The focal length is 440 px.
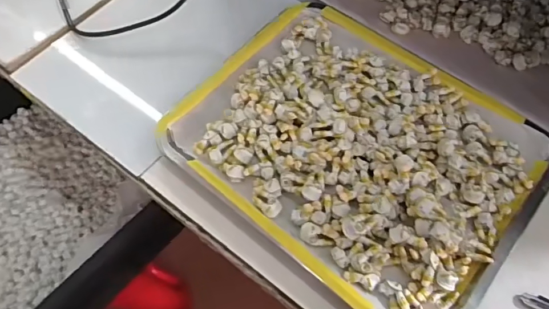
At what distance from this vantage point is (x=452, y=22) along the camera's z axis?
483mm

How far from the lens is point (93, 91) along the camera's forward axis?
0.576 m

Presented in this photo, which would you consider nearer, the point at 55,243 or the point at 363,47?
the point at 363,47

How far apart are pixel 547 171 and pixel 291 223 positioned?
0.819ft

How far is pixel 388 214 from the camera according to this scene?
390mm

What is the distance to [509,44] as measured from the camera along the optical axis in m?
0.457

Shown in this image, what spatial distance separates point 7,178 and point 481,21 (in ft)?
2.497

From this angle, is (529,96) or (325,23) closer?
(529,96)

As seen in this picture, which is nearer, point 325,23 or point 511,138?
point 511,138

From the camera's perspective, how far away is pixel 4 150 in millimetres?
798

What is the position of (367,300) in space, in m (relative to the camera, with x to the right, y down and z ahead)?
(0.079, 0.123, 0.365)

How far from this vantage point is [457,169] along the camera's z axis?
39.8 cm

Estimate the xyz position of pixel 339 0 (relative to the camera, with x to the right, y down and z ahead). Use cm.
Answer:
(8.1, -18.9, 53.1)

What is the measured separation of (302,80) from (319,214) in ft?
0.510

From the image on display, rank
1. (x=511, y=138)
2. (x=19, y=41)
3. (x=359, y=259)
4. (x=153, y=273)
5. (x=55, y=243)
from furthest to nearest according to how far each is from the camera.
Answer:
(x=153, y=273) → (x=55, y=243) → (x=19, y=41) → (x=511, y=138) → (x=359, y=259)

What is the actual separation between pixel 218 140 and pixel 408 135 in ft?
0.632

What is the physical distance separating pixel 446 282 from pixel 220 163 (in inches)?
9.48

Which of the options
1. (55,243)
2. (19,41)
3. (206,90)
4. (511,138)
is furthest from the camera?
(55,243)

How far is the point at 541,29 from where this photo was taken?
461mm

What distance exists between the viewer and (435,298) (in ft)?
1.174

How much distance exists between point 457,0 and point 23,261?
72.1cm

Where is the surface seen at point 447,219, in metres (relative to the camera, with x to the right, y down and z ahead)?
(0.154, 0.058, 0.374)

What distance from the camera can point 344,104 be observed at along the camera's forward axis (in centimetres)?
45.7
